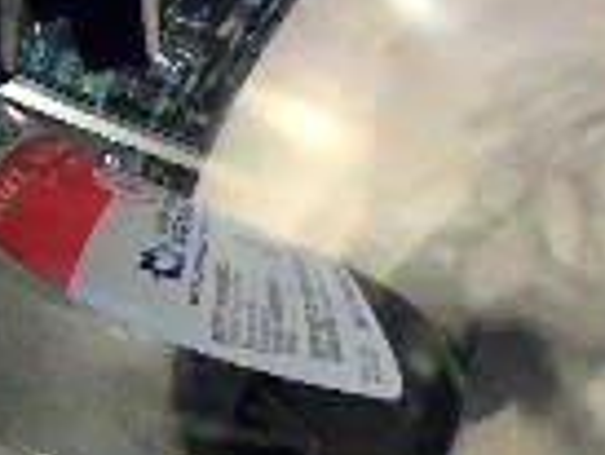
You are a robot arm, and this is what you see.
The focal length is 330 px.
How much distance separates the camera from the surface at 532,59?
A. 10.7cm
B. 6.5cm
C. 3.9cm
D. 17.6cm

A

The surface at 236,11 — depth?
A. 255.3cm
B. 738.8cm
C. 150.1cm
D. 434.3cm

D

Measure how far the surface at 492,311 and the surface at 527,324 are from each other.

1.4cm

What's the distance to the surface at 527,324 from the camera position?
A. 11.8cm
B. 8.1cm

B

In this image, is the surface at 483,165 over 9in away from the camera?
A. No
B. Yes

A

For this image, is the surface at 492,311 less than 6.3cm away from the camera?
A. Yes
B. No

B

